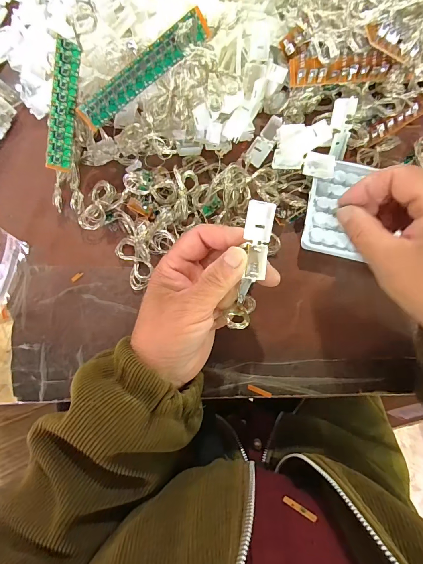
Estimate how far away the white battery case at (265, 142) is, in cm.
30.4
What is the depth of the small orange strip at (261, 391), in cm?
26.6
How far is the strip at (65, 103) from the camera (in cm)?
25.9
